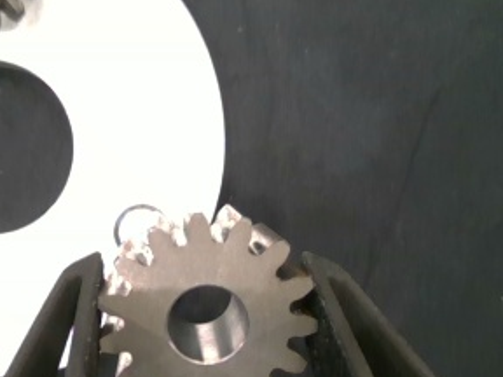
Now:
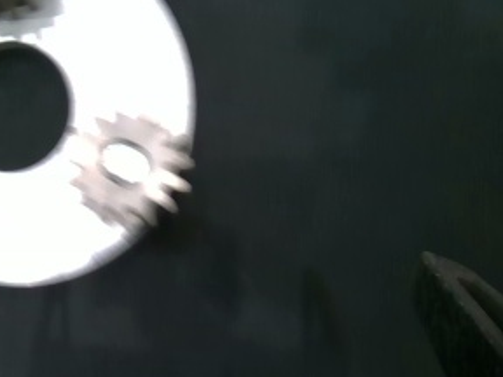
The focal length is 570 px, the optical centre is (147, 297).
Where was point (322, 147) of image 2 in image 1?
[403, 198]
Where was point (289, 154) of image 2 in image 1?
[358, 208]
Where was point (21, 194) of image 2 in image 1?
[7, 261]
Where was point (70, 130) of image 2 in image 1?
[66, 173]
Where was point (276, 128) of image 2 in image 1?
[342, 173]
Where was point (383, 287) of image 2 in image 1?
out of view
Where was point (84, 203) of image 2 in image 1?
hidden
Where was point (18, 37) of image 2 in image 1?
out of view
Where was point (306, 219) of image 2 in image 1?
[380, 293]
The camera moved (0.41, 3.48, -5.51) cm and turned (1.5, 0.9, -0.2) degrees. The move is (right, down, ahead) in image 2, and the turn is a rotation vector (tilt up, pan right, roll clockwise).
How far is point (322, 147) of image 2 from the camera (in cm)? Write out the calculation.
In image 1: (403, 198)
Lens distortion: small
Without the rotation = (403, 198) rotated by (-1.5, -0.9, 0.2) degrees = (392, 215)
Parallax in x = 392 - 322 = 70 px
Pixels from centre = 392 - 147 = 245 px
Depth = (focal length * move right - pixels from centre * move ahead) / parallax = (570 * 0.41 - 245 * (-5.51)) / 70 = (233.7 - (-1349.95)) / 70 = 1583.65 / 70 = 22.6 cm
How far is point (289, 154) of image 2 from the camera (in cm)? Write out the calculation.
In image 1: (358, 208)
Lens distortion: small
Without the rotation = (358, 208) rotated by (-1.5, -0.9, 0.2) degrees = (347, 224)
Parallax in y = 224 - 154 = 70 px
Pixels from centre = 224 - 297 = -73 px
Depth = (focal length * move down - pixels from centre * move ahead) / parallax = (570 * 3.48 - (-73) * (-5.51)) / 70 = (1983.6 - 402.23) / 70 = 1581.37 / 70 = 22.6 cm
